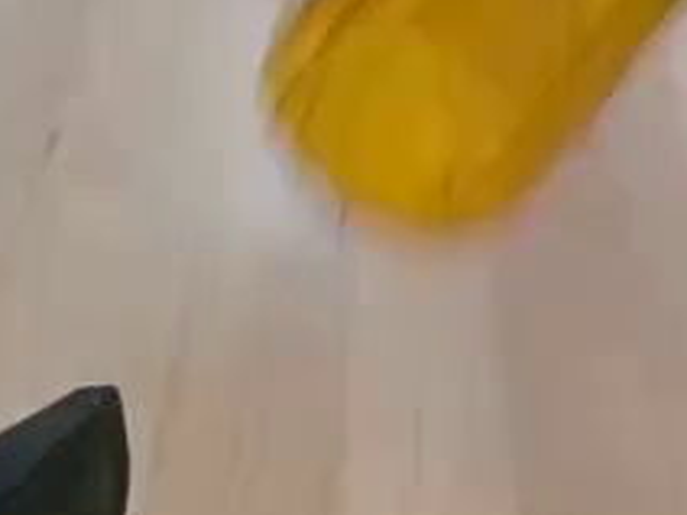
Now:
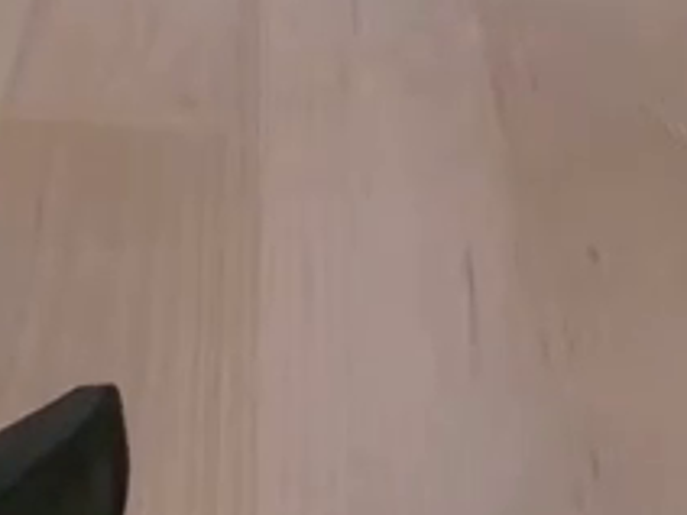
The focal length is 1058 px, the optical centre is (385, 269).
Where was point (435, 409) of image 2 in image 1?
out of view
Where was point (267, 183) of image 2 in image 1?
out of view
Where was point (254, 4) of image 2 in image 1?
[339, 436]
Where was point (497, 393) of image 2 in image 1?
out of view
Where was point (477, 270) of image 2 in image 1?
out of view
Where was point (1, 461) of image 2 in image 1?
on the gripper
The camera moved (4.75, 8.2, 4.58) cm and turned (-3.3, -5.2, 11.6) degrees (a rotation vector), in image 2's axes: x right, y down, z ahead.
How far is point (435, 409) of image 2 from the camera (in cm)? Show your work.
In image 1: out of view, so can't triangulate
Depth ~ 16.3 cm
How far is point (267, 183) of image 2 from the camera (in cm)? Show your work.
In image 1: out of view, so can't triangulate
Depth ~ 19.0 cm
